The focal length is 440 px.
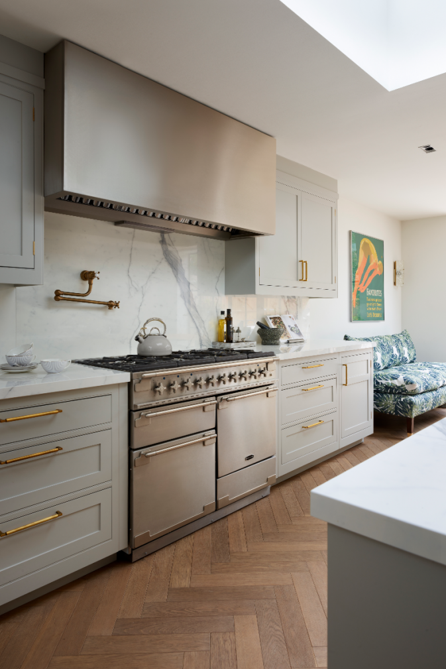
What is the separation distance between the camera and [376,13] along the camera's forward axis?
2.51 meters

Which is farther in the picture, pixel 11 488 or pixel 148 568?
pixel 148 568

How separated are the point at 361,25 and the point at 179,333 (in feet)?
6.78

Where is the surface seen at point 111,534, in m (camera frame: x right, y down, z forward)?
(-0.52, 0.92, 2.02)

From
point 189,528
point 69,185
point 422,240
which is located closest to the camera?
point 69,185

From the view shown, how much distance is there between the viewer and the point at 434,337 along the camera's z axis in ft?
19.9

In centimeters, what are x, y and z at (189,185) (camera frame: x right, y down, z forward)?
(-19, -86, 254)

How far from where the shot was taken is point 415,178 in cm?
427

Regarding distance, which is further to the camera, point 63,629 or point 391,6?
point 391,6

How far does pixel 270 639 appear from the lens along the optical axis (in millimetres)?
1615

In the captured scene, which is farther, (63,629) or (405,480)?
(63,629)

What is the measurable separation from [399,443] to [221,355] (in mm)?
1832

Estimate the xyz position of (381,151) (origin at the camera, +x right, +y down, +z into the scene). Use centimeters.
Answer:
(127, -147, 354)

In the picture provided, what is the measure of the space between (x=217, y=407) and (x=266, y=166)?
172 cm

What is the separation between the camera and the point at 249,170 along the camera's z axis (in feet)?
9.61

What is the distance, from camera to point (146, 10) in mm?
1841

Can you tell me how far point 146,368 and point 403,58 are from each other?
224 centimetres

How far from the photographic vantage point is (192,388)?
2341mm

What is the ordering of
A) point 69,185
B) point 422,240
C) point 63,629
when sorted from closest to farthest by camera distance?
point 63,629 < point 69,185 < point 422,240

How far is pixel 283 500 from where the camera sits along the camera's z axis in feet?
9.23

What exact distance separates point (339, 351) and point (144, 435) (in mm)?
1975

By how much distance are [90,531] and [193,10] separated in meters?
2.29

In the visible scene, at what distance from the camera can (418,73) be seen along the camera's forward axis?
2433 millimetres
